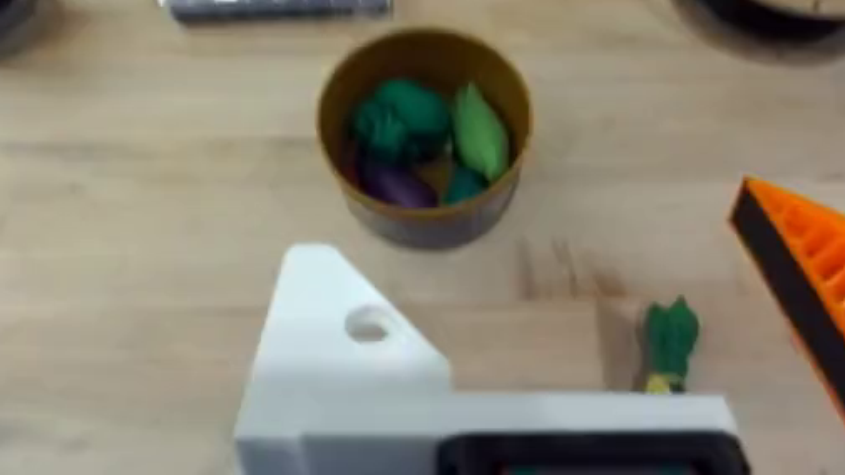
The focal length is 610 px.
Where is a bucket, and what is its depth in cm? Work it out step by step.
Location: (439, 57)
Opposite edges: (391, 240), (448, 32)
Apparent size = √((448 − 391)² + (240 − 32)²) = 216 px
True size ≈ 15.2 cm
Depth = focal length × true size ÷ apparent size = 610 × 15.2 ÷ 216 = 42.9 cm
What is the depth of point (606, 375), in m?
0.41
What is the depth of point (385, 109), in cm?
42.8
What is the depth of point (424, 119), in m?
0.42
